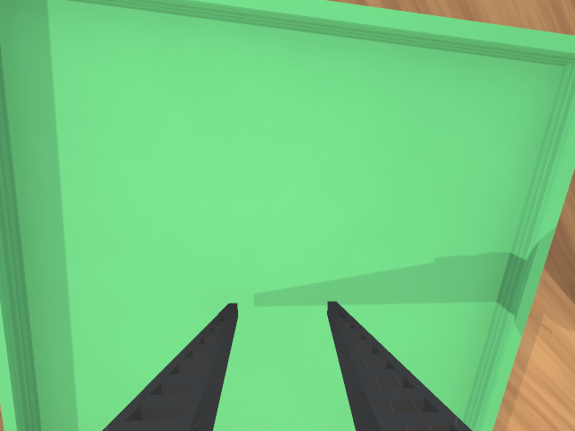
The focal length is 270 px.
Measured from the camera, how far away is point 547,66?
3.87 inches

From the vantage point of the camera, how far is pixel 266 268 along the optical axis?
0.359ft

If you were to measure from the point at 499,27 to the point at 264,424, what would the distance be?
0.181 metres

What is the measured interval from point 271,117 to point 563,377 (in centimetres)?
18.6

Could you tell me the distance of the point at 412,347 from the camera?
0.121 m

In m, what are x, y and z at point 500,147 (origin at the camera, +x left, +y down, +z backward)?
(-0.083, -0.026, -0.104)

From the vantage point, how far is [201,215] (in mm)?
104

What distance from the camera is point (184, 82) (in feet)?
0.308

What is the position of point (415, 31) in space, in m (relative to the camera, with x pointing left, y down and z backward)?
(-0.041, -0.058, -0.085)

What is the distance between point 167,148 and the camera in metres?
0.098

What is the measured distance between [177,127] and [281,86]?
4.0 centimetres

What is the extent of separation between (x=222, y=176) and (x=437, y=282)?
0.100 m

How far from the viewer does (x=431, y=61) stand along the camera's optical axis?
0.315 feet

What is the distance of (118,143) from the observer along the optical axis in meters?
0.097

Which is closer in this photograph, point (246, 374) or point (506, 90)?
point (506, 90)

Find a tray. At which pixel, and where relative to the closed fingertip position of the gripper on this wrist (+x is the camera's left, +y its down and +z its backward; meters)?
(269, 200), offset (0.005, -0.043, 0.003)

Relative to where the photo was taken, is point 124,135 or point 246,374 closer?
point 124,135
